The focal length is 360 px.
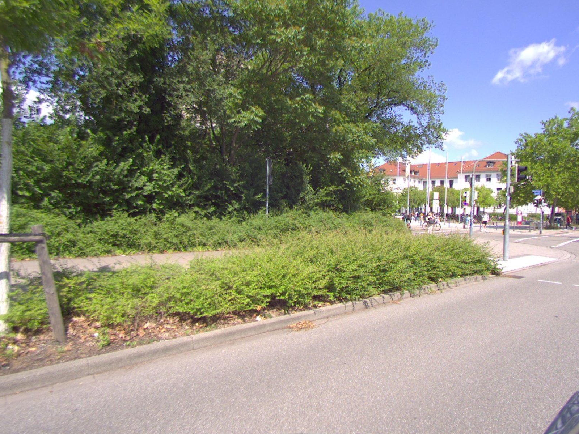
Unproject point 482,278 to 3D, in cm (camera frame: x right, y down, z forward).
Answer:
(464, 143, 851)

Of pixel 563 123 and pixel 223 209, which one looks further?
pixel 563 123

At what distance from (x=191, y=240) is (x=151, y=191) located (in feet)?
6.32

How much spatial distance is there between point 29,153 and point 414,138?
24.6 metres

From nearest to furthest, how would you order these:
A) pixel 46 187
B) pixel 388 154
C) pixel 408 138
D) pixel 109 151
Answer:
pixel 46 187, pixel 109 151, pixel 388 154, pixel 408 138

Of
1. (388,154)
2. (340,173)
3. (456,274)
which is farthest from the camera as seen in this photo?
(388,154)

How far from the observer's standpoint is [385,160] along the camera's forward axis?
79.8 ft

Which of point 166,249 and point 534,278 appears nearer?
point 534,278

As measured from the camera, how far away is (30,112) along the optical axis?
37.3 feet

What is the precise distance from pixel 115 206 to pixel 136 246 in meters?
1.32

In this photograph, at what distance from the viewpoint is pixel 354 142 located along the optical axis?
51.3 feet

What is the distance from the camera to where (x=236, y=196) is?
13.9m

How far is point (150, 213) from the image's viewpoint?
37.1ft

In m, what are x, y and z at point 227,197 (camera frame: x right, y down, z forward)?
(-2.30, -0.71, 13.49)

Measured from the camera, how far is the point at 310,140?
16912 mm

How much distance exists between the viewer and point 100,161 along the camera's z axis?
11.1 metres

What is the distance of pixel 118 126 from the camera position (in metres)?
12.3

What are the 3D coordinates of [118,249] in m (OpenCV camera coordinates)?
(-4.49, 0.82, 9.59)

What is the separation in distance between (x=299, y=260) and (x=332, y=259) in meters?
0.78

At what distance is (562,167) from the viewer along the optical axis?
34.9 meters

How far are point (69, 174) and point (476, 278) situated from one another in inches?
395

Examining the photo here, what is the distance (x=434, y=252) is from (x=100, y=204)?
9.51 m

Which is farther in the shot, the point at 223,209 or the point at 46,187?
the point at 223,209
